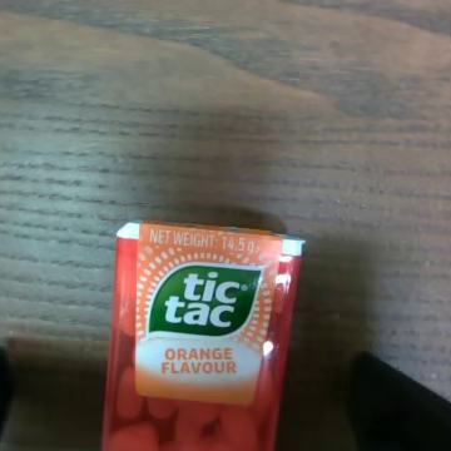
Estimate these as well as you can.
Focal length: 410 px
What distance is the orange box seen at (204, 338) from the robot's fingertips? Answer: 21mm
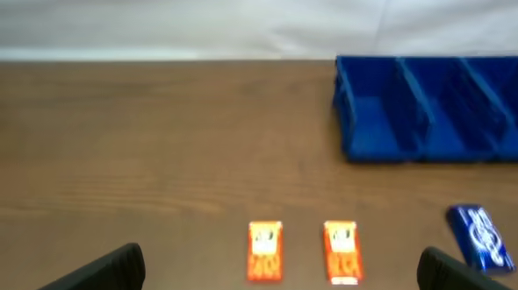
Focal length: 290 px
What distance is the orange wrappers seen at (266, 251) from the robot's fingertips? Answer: 225mm
